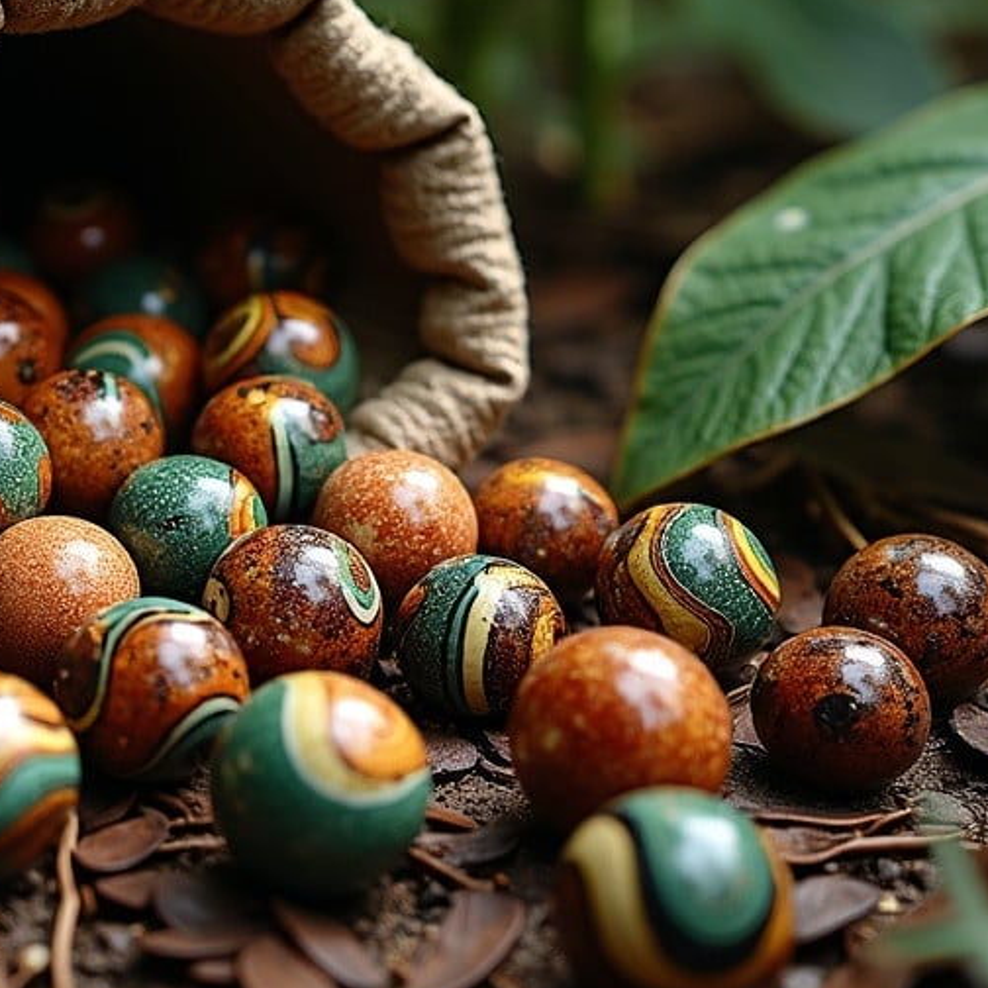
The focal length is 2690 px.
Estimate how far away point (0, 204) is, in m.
0.29
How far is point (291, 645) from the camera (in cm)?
21.7
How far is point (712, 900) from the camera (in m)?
0.18
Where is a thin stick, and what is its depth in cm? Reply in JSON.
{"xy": [65, 920], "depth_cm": 19.9}
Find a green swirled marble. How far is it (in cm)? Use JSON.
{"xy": [318, 785], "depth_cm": 19.4}
